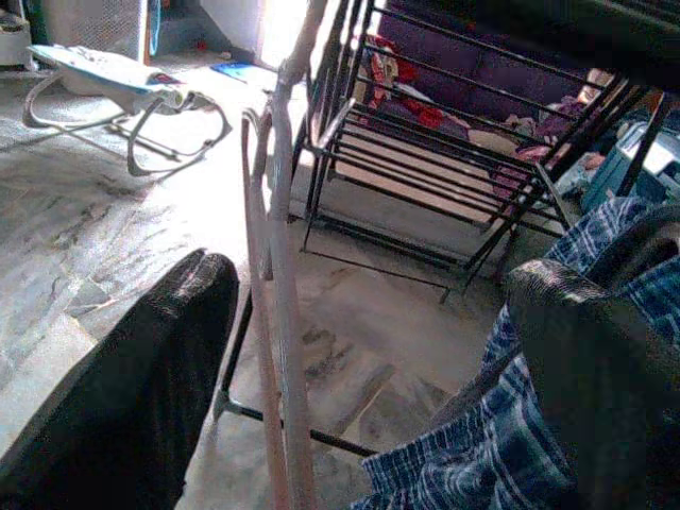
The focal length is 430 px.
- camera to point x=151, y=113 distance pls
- It's 1.279 meters away.
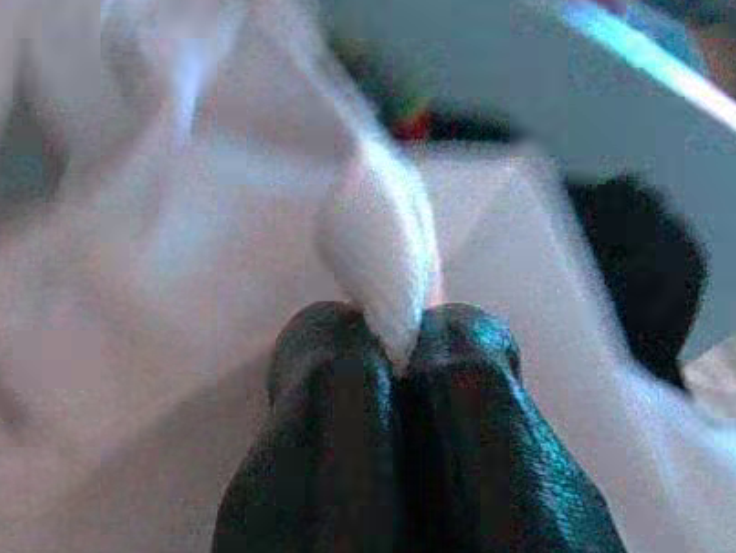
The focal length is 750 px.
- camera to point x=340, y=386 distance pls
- It's 0.067 meters away.
